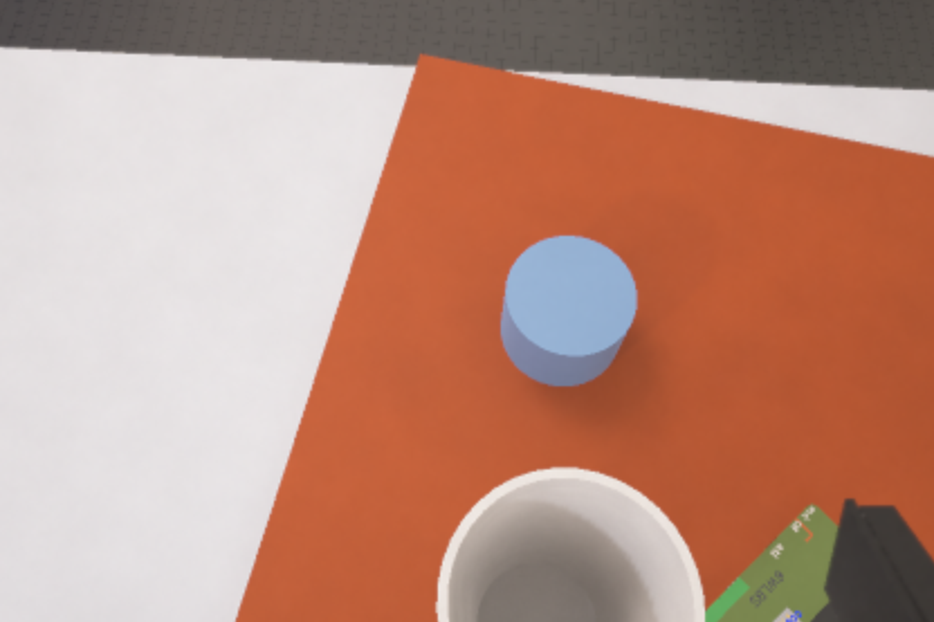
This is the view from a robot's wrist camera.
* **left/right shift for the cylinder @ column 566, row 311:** Right by 5.3 centimetres
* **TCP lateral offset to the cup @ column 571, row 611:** Right by 5.3 centimetres
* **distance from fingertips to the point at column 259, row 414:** 30.4 centimetres
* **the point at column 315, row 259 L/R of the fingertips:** Left
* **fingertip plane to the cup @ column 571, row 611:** 17.6 centimetres
